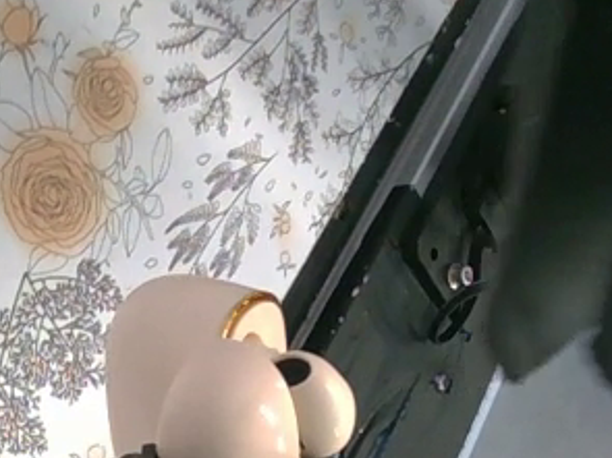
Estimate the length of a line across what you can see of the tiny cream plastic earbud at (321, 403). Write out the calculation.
True span: about 1.7 cm
Edge pixels: (307, 352), (335, 454)
Span in the image = sqrt((335 - 307)^2 + (454 - 352)^2) = 106 px
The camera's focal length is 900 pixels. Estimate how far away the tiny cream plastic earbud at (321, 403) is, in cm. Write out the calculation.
Distance from the camera = focal length * true span / span in the image = 900 * 1.7 / 106 = 14.4 cm
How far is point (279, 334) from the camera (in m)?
0.158
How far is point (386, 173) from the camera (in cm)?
42.5
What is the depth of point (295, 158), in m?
0.376
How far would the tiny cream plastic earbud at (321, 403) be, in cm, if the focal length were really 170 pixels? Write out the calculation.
Distance from the camera = focal length * true span / span in the image = 170 * 1.7 / 106 = 2.7 cm
